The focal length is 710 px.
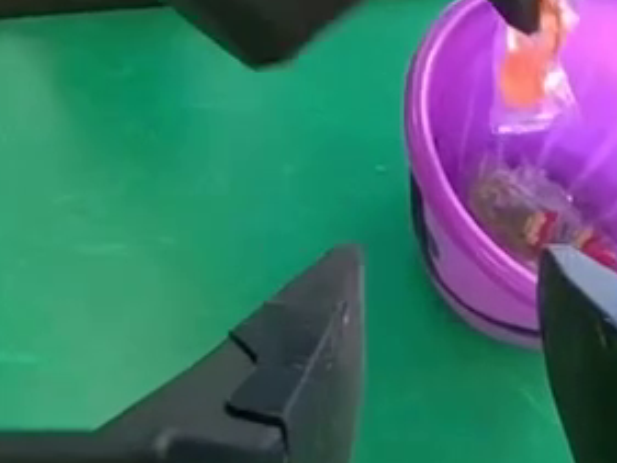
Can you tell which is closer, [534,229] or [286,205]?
[534,229]

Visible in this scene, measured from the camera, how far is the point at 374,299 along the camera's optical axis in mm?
373

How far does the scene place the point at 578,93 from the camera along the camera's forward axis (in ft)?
1.156

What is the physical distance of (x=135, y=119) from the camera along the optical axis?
410 mm

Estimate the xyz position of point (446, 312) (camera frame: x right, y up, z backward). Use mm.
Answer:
(73, -42, -372)

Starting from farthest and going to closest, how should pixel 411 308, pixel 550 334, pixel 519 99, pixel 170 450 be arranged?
pixel 411 308
pixel 519 99
pixel 550 334
pixel 170 450

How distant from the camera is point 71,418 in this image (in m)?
0.345

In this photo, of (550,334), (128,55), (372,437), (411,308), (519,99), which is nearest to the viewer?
(550,334)

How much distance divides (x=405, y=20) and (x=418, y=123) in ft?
0.703

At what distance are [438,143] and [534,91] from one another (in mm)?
101

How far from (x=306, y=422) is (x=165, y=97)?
0.370 m

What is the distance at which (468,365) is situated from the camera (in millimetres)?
361

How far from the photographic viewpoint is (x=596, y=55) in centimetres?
32.8

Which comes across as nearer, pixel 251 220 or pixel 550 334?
pixel 550 334

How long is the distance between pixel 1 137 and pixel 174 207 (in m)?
0.102

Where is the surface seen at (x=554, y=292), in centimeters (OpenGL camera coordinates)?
(3.3, -0.8, -9.5)

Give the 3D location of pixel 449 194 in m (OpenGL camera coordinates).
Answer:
(0.050, 0.013, -0.250)

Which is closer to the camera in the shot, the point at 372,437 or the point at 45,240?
the point at 372,437

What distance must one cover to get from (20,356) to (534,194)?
0.870 ft

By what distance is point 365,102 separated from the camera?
0.422 metres

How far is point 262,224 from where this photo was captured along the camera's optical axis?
387 mm

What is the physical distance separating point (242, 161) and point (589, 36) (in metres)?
0.195

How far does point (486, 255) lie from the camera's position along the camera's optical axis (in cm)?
24.0
